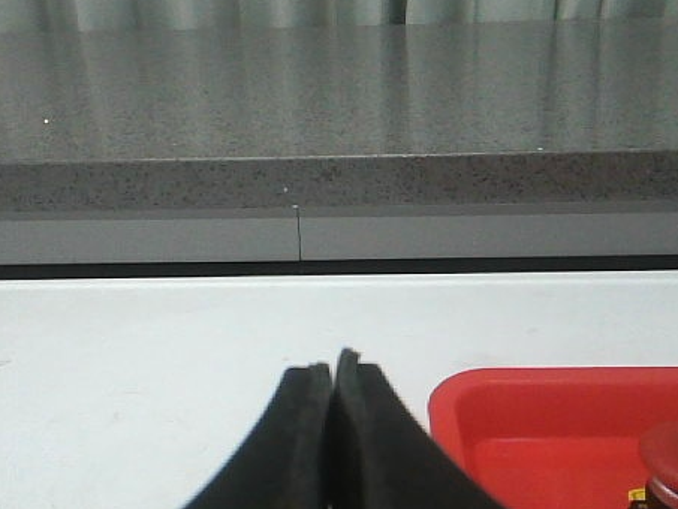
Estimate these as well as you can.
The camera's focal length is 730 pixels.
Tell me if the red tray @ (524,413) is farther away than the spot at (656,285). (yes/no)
No.
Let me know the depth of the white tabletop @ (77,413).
Approx. 42.1cm.
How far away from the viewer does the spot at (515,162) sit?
Approx. 52.0cm.
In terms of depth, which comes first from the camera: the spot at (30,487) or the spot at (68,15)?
The spot at (30,487).
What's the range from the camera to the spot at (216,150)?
Approx. 54.6cm.
